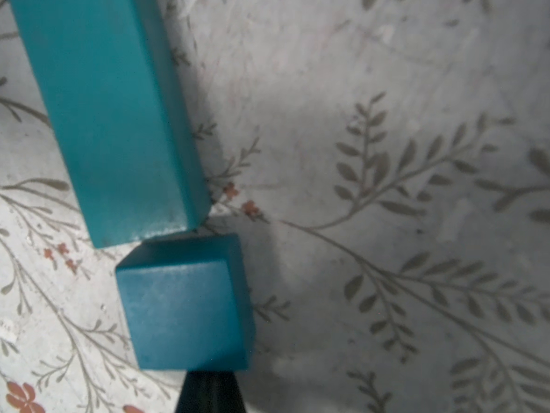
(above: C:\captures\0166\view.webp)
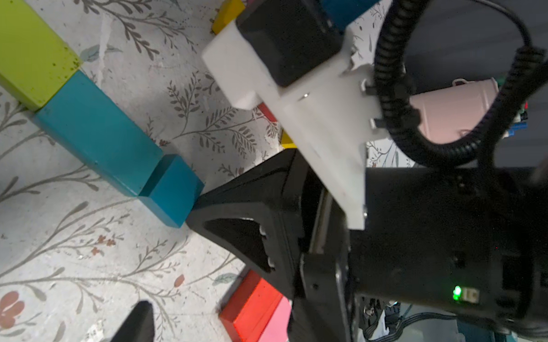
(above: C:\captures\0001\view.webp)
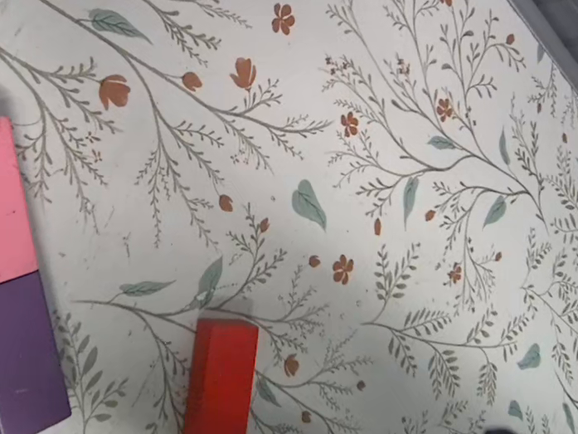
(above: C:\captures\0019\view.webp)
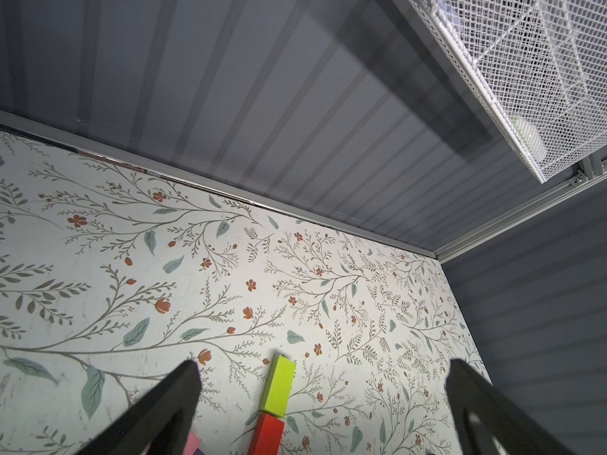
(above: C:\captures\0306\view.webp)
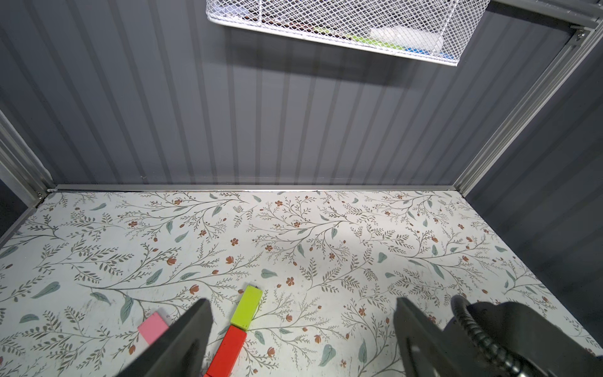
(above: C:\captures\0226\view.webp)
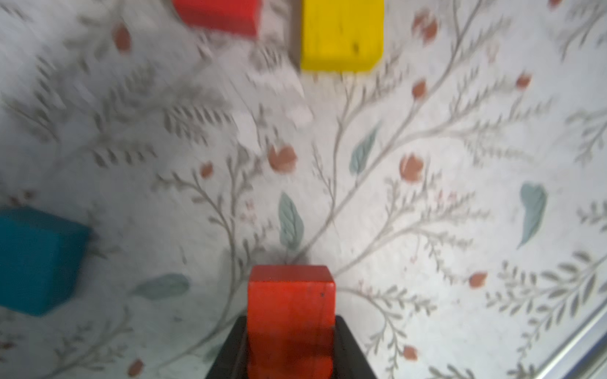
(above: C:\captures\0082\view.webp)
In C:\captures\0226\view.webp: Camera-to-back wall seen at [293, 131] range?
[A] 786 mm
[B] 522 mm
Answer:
B
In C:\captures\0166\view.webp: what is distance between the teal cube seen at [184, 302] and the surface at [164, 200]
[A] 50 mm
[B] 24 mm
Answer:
B
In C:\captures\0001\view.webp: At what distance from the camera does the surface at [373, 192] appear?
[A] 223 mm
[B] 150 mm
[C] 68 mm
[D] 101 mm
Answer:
B
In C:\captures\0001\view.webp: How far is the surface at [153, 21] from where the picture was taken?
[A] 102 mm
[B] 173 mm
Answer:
B
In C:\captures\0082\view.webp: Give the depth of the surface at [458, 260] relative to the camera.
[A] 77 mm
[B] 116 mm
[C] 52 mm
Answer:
B
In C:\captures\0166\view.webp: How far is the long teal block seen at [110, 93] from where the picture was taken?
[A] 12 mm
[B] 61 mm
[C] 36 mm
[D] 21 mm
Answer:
B
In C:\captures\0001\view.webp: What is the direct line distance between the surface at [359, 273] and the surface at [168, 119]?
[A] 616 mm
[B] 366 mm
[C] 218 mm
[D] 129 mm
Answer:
D
